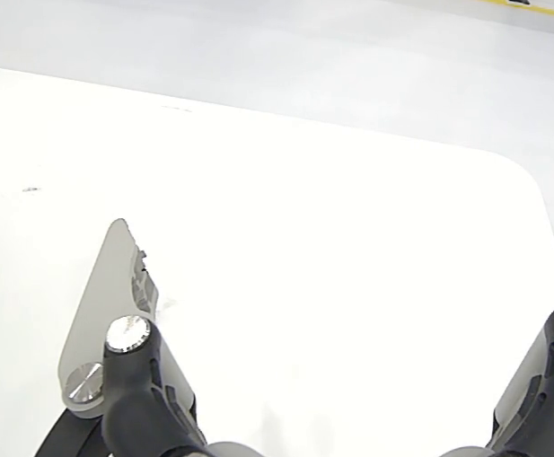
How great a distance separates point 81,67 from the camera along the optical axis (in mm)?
1670

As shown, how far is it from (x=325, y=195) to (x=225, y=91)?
1347 mm

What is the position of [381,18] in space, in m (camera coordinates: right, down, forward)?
(0.470, -1.030, 2.030)

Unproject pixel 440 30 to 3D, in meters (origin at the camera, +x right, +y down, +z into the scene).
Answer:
(0.774, -0.981, 2.003)

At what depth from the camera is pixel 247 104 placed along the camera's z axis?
1553 mm

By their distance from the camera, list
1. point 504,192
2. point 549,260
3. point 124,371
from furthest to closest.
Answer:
point 504,192 → point 549,260 → point 124,371

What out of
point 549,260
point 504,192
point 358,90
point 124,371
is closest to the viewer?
point 124,371

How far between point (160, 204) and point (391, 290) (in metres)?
0.192

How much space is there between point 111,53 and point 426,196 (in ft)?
5.523

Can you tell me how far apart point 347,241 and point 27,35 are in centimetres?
193.5

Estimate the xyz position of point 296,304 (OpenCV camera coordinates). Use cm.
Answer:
(0.9, 5.5, 30.3)

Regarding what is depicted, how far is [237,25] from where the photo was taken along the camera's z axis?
6.209 ft

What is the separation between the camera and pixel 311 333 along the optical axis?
0.290m

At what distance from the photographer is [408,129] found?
1501mm

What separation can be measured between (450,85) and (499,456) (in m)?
1.861

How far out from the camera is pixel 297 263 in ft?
1.067

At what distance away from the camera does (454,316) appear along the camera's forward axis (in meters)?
0.292

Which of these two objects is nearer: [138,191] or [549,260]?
[549,260]

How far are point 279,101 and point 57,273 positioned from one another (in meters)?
1.349

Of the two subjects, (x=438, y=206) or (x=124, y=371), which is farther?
(x=438, y=206)

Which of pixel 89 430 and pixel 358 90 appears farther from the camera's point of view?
pixel 358 90

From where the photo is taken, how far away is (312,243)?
1.100 ft

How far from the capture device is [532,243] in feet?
1.081
